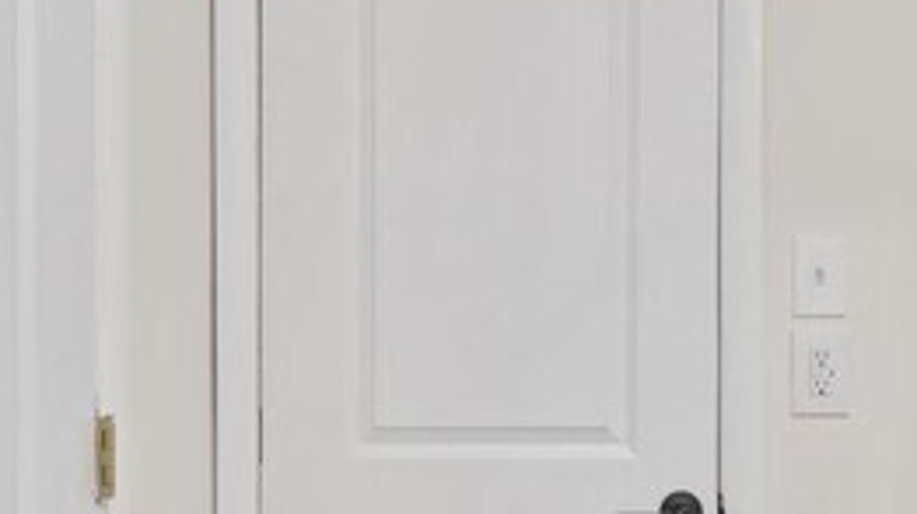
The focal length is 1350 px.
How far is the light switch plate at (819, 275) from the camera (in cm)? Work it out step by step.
Edges: (820, 234), (819, 318)
Actual size ~ 12.9 cm
Apparent size = sqrt((820 - 819)**2 + (318 - 234)**2) = 84 px
Depth = focal length * actual size / apparent size = 1350 * 12.9 / 84 = 207.3 cm
